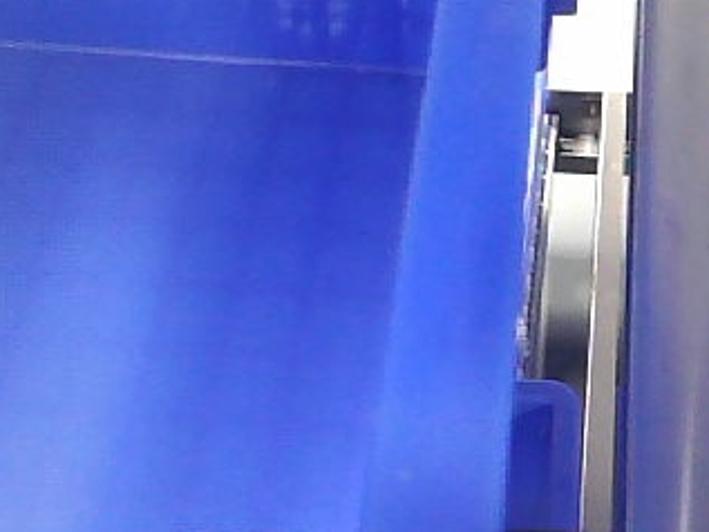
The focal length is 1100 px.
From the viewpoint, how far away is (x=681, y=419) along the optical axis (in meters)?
0.331

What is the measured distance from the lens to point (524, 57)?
0.172m

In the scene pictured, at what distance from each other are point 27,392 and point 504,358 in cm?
20.4

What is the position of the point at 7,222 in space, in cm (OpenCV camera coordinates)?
(-10.4, -1.3, 33.9)

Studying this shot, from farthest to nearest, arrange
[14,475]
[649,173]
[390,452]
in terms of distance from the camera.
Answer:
[649,173] > [14,475] > [390,452]

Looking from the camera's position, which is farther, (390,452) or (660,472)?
(660,472)

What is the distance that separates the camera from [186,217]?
335 millimetres

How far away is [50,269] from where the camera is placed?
1.080 feet

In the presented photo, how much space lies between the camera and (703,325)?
35.5cm

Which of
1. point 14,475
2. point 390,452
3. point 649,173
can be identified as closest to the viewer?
point 390,452

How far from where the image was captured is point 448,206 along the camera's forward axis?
0.149 metres

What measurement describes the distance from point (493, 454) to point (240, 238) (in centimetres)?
21.5

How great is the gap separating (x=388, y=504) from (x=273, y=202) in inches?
8.85

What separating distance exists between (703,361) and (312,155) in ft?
0.453

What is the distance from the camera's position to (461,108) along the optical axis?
0.525 ft

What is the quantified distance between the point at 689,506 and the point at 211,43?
20.5cm

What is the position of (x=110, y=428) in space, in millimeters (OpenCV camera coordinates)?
(-66, 44, 300)

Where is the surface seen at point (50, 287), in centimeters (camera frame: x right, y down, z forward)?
(-8.8, 0.6, 32.6)

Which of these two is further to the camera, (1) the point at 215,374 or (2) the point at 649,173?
(2) the point at 649,173

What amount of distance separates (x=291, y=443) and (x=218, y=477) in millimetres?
21

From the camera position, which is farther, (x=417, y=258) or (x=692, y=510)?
(x=692, y=510)

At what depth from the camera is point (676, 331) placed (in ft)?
1.156

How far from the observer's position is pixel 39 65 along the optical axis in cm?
37.1
